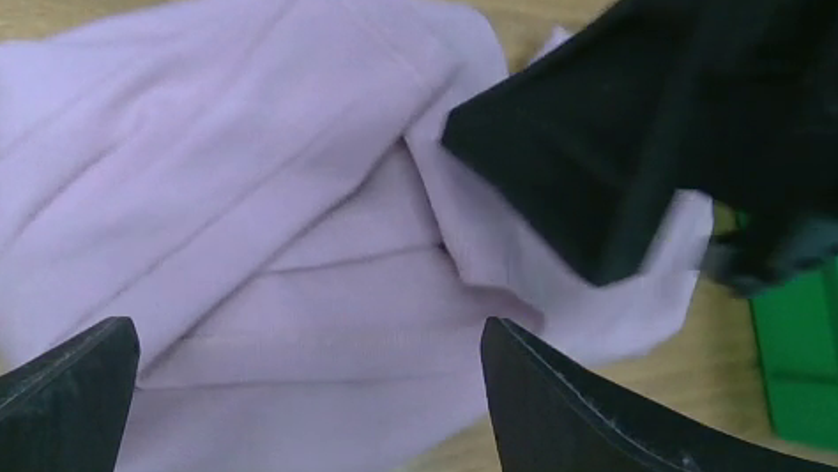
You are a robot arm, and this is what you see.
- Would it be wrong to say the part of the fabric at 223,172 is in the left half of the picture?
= no
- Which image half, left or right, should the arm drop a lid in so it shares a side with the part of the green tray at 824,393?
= right
